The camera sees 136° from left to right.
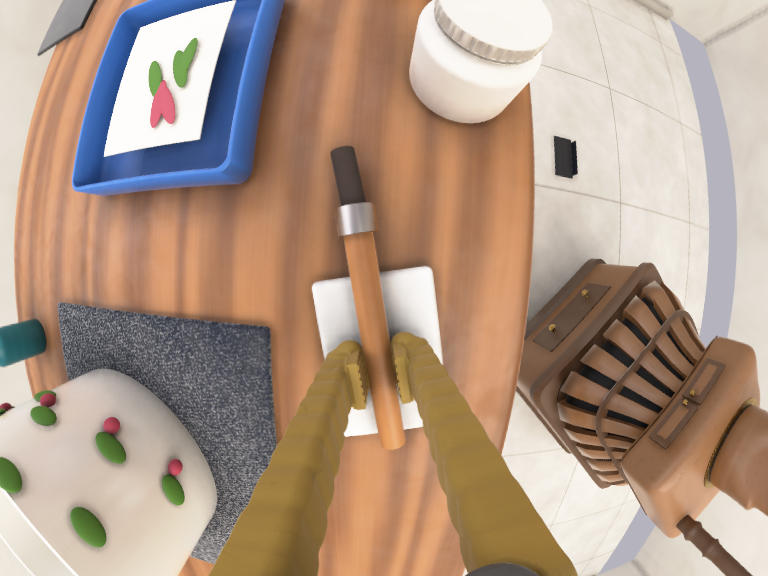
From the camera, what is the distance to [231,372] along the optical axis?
23.8cm

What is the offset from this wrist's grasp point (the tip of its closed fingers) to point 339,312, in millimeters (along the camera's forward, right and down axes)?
(5, -29, -38)

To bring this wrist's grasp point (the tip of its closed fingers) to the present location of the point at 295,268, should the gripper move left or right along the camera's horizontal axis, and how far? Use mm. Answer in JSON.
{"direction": "left", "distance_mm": 64}

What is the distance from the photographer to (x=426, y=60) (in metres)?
0.168

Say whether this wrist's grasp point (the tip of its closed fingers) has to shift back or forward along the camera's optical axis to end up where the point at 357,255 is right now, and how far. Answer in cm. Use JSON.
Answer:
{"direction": "back", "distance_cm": 2.0}

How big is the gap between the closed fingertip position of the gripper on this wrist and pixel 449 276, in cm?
8.5

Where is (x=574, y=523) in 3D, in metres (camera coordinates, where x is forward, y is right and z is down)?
(1.137, 0.979, 1.210)

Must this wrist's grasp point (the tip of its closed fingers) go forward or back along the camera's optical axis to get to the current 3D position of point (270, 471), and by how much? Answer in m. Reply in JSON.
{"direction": "back", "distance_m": 0.136}

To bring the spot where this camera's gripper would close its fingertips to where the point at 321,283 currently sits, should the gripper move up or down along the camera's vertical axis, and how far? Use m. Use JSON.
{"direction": "up", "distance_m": 0.059}

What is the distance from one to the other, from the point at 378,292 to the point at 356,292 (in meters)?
0.014

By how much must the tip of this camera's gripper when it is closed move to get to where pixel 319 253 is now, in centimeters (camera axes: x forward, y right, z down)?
(1.0, -4.5, -8.2)

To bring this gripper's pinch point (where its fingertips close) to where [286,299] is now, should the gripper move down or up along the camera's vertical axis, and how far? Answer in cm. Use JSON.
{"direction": "up", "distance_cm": 4.7}

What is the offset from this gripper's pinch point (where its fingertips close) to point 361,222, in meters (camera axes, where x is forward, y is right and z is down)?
(-0.026, -0.011, -0.097)

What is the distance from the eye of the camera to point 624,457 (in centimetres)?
43.7

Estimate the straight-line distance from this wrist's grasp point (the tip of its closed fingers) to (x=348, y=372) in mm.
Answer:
41

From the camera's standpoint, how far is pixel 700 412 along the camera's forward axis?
0.350 meters

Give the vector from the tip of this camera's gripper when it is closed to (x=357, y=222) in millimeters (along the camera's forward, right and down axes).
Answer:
(-26, -14, -97)

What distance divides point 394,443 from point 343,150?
8.35 inches

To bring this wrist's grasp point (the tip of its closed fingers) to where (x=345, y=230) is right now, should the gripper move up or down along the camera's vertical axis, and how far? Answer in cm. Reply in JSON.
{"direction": "up", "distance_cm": 9.2}
